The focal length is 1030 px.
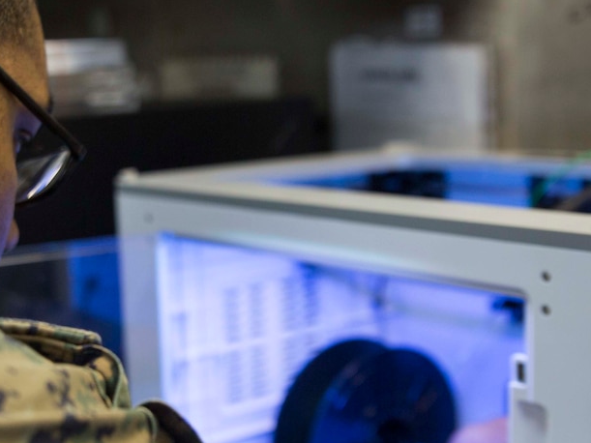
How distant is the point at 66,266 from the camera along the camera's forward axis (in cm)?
107

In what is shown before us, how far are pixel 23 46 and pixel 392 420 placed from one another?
1.88ft

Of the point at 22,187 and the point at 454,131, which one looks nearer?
the point at 22,187

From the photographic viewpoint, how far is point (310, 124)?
158 cm

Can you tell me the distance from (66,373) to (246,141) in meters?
1.05

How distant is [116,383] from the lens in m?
0.51

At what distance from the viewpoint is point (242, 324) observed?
1062 mm

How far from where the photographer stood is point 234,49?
5.87 ft

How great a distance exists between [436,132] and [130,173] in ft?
2.01

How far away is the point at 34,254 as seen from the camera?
1045mm

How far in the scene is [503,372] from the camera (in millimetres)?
1005

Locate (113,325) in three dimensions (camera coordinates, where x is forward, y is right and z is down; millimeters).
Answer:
(1104, -198, 113)

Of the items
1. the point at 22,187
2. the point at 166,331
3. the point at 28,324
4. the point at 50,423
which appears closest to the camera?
the point at 50,423

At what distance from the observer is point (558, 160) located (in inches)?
45.9

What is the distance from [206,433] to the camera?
1013mm

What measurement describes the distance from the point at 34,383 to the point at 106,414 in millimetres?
37

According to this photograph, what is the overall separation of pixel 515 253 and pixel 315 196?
0.21 metres

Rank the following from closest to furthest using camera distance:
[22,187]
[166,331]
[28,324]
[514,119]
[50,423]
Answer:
1. [50,423]
2. [28,324]
3. [22,187]
4. [166,331]
5. [514,119]

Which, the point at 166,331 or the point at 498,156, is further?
the point at 498,156

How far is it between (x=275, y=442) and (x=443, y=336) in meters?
0.21

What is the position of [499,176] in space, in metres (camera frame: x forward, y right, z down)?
(1.13, 0.22, -0.05)

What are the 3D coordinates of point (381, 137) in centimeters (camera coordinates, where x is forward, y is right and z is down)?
(161, 13, -13)

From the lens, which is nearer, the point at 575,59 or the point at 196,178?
the point at 196,178
